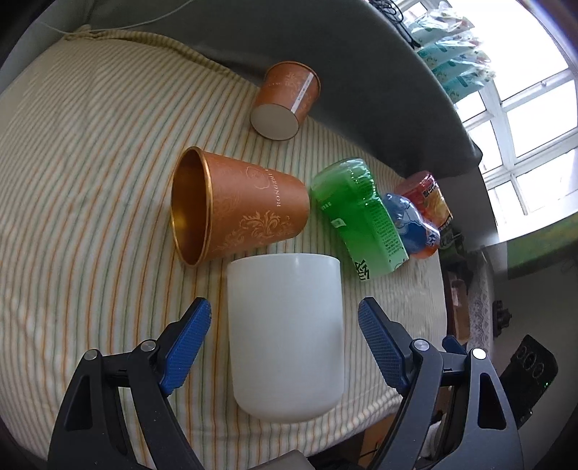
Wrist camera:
If a scanner read this picture from top to bottom, which of the white plastic cup seen at 285,304 or the green bottle seen at 344,189 would get scanned first?
the green bottle
If the picture were mirrored top-to-bottom, would the white plastic cup seen at 285,304 then sit nearer the bottom edge than the green bottle seen at 344,189?
no
In a depth visualization where nearer surfaces are drawn brighter, which would appear brighter, the green bottle seen at 344,189 or the white plastic cup seen at 285,304?
the white plastic cup
If someone blew on the striped cushion seen at 155,90 from the side facing the middle of the photo, which way would it drift in the image, right or left?
left
